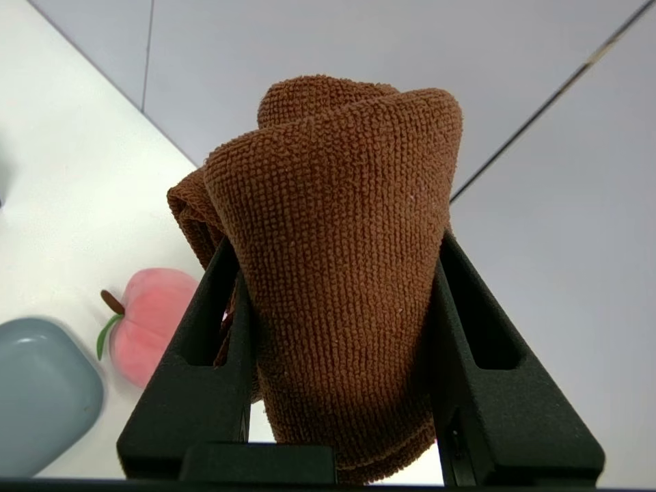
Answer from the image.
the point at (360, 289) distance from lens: 8 centimeters
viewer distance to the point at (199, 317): 9 centimeters
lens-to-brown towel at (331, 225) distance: 8 centimeters
